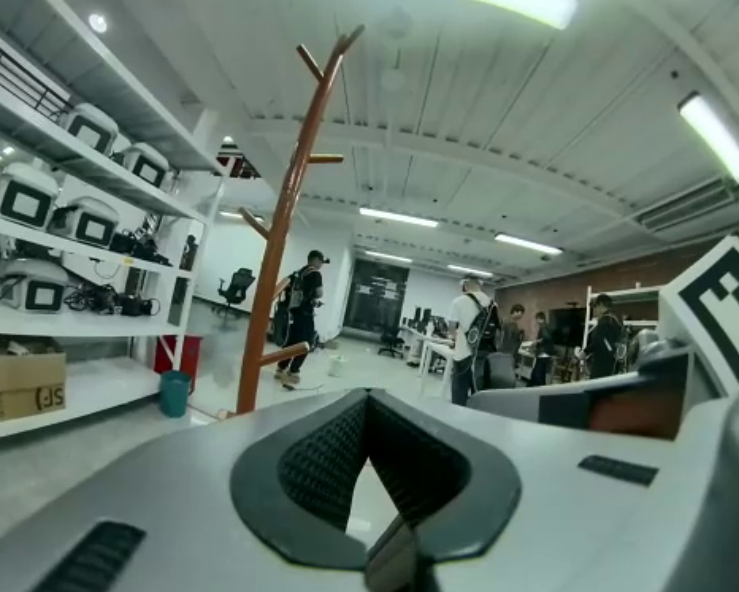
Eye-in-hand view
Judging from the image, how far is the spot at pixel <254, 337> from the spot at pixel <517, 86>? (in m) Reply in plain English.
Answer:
Taking depth into account, the spot at pixel <254, 337> and the spot at pixel <517, 86> are 2.3 m apart.
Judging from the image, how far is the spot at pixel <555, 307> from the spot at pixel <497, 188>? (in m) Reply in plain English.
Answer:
Taking depth into account, the spot at pixel <555, 307> and the spot at pixel <497, 188> are 3.2 m apart.
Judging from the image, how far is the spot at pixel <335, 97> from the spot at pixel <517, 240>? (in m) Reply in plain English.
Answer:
Taking depth into account, the spot at pixel <335, 97> and the spot at pixel <517, 240> are 3.1 m apart.
